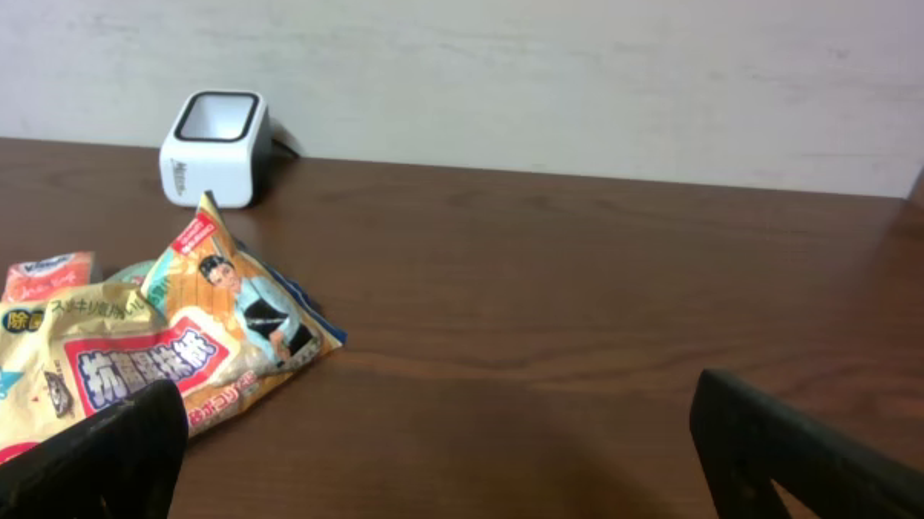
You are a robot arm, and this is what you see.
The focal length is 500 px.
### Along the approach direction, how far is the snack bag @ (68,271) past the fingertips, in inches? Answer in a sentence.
The forward offset of the snack bag @ (68,271) from the gripper's fingertips along the gripper's pointing direction is 9.0 inches.

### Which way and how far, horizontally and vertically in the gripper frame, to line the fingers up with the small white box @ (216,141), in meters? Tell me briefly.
It's 0.205 meters to the left and 0.038 meters down.

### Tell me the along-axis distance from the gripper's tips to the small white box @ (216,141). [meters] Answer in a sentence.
Along the gripper's pointing direction, the small white box @ (216,141) lies ahead of the fingertips by 0.396 meters.

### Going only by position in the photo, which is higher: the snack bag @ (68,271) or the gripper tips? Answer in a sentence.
In the photo, the snack bag @ (68,271) appears higher than the gripper tips.

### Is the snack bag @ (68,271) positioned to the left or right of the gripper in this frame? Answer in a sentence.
Aligning the TCP with the snack bag @ (68,271) requires a shift to the left.

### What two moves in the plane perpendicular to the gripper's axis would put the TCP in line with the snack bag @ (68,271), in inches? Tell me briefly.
Go 10.0 inches to the left and 3.6 inches down.

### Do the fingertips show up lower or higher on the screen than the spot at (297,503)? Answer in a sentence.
In the picture, the fingertips appear higher than the spot at (297,503).

